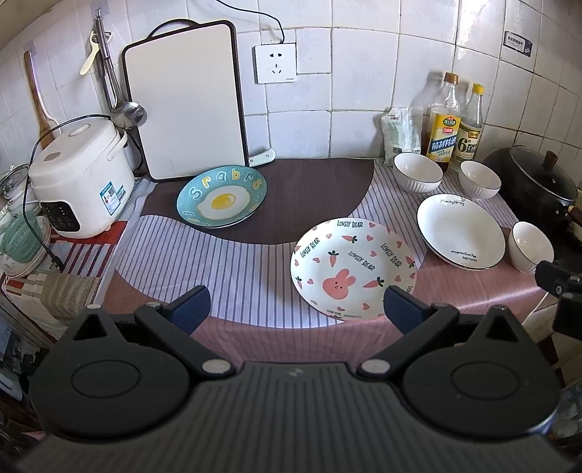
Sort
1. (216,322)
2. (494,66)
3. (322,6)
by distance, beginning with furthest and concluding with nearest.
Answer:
(494,66)
(322,6)
(216,322)

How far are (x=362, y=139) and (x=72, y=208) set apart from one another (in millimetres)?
697

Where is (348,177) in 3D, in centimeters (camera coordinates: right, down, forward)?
(13.0, -11.4, 62.0)

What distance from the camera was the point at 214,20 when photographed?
0.434 metres

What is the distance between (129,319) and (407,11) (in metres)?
0.672

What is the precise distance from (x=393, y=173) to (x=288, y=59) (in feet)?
1.131

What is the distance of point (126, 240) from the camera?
0.492m

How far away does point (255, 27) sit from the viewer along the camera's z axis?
1.492ft

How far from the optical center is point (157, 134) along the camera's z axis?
1.870 ft

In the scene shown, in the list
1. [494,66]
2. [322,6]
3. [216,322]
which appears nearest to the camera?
[216,322]

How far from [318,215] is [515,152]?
598 mm

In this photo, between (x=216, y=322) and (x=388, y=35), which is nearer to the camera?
(x=216, y=322)

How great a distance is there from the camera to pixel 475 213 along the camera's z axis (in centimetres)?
49.4

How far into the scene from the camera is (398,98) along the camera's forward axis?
0.572 meters

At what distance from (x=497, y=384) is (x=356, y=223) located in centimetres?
43.8

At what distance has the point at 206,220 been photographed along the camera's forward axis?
519mm

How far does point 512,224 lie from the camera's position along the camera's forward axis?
49.5cm

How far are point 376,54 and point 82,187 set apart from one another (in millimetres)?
682

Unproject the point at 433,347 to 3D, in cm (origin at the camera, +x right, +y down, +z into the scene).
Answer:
(4.3, 3.7, 7.0)

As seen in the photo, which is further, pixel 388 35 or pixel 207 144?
pixel 207 144

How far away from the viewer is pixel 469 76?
19.74 inches

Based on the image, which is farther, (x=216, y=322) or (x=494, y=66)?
(x=494, y=66)

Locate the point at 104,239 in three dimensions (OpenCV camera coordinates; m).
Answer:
(-0.418, 0.028, 0.496)
